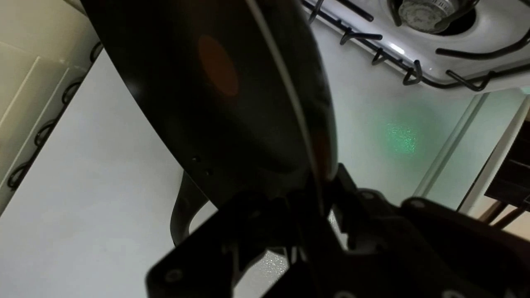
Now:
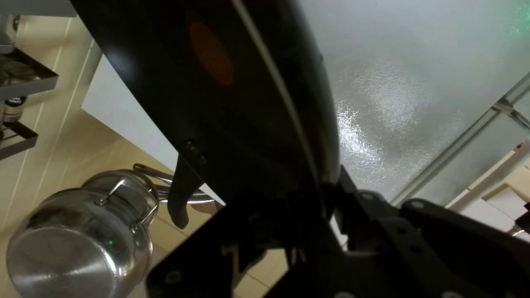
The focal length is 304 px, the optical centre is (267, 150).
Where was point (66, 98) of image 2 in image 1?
out of view
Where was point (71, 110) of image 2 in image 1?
out of view
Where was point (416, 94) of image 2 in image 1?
hidden
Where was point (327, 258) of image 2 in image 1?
on the gripper
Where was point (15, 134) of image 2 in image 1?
out of view
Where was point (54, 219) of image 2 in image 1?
out of view
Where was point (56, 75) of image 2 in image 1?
out of view
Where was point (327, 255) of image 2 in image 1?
on the gripper
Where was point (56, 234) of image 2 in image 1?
out of view
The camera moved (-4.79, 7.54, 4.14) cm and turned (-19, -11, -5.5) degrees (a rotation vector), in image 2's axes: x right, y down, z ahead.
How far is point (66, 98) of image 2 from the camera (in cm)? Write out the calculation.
Same point in image 1: out of view, so can't triangulate
Depth ≈ 65.4 cm
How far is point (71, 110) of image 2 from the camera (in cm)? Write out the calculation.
Same point in image 1: out of view, so can't triangulate
Depth ≈ 69.6 cm
